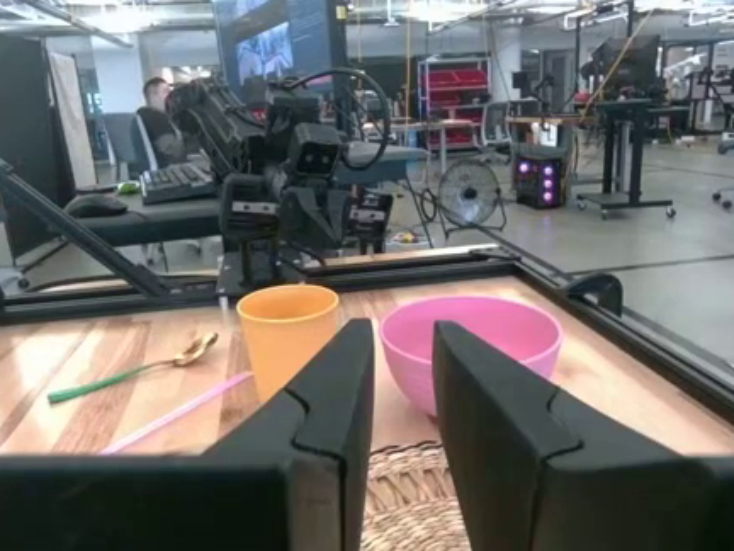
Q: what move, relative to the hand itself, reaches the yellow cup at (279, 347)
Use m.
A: left: 0.065, down: 0.159, forward: 0.266
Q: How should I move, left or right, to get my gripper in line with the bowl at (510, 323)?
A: right
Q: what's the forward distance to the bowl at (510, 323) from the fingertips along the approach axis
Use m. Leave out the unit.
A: 0.354
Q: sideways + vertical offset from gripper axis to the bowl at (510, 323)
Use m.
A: right: 0.135, down: 0.186
